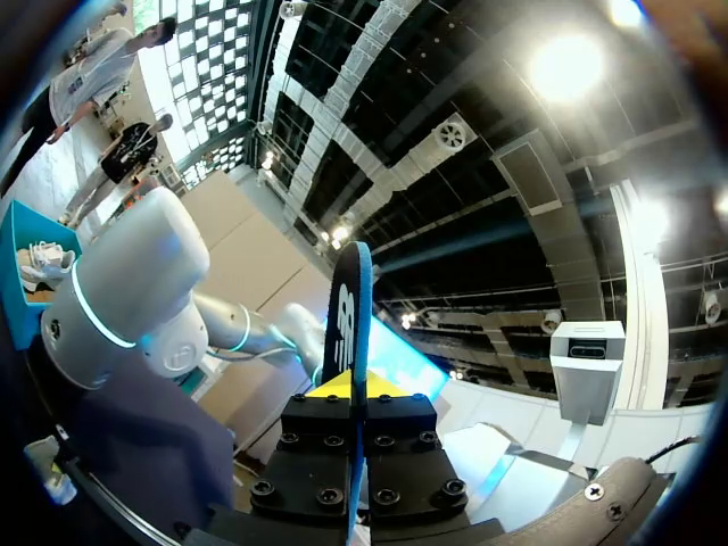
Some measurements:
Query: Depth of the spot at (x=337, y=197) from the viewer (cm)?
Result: 635.8 centimetres
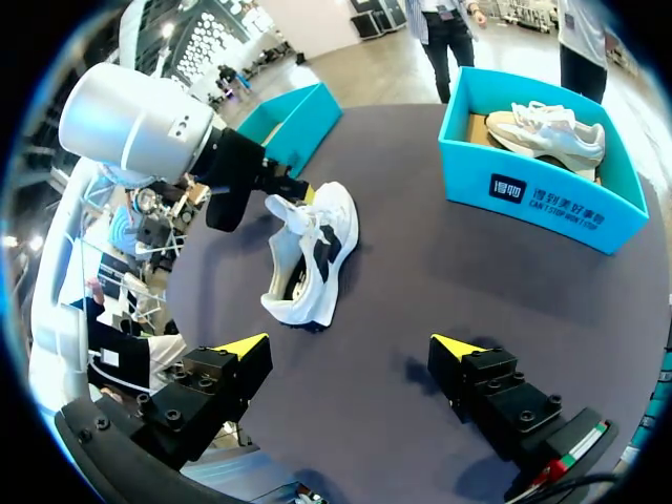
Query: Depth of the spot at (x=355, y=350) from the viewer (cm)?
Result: 34.5 centimetres
